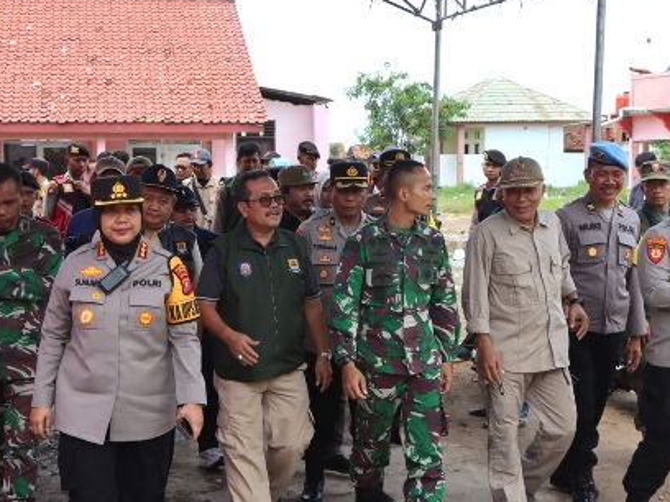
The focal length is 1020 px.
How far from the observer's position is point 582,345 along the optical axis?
557 cm

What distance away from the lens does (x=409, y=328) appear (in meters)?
4.73

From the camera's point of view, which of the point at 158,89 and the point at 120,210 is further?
the point at 158,89

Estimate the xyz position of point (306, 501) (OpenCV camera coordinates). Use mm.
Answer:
(-157, 1374, 5580)

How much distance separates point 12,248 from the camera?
188 inches

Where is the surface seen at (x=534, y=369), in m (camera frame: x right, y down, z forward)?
(0.96, 0.58, 5.00)

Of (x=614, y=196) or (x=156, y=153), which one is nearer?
(x=614, y=196)

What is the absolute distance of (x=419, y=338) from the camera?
4.73m

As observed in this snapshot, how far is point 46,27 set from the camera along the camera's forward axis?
24992 millimetres

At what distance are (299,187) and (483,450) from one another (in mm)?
2216

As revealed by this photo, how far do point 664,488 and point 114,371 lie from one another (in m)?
3.74

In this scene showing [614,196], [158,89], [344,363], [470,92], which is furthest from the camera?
[470,92]

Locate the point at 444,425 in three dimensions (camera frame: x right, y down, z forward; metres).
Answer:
(0.50, 0.81, 4.76)

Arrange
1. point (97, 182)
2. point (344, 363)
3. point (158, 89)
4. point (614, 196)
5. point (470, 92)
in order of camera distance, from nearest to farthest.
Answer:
point (97, 182) < point (344, 363) < point (614, 196) < point (158, 89) < point (470, 92)

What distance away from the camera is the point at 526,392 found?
5.20 meters

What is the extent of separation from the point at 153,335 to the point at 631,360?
2.74 metres

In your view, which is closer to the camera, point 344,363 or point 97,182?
point 97,182

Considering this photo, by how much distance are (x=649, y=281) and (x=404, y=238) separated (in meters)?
1.26

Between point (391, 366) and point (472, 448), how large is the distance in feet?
8.11

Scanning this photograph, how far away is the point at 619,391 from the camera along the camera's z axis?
28.4 ft

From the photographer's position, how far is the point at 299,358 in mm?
4965

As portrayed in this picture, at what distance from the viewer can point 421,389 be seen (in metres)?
4.72

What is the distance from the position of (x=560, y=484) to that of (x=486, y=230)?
179 centimetres
